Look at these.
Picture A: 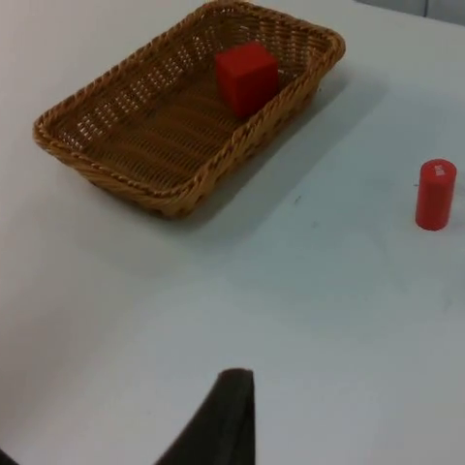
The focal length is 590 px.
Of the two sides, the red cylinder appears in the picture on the right.
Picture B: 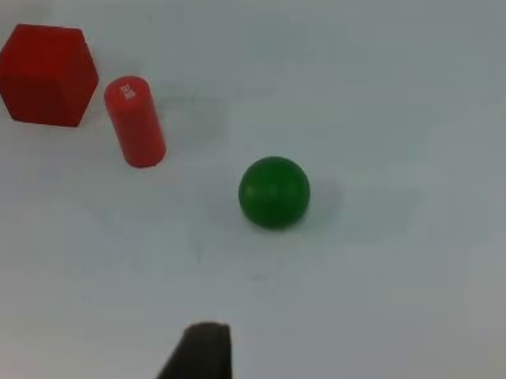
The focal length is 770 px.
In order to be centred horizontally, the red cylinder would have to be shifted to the right.
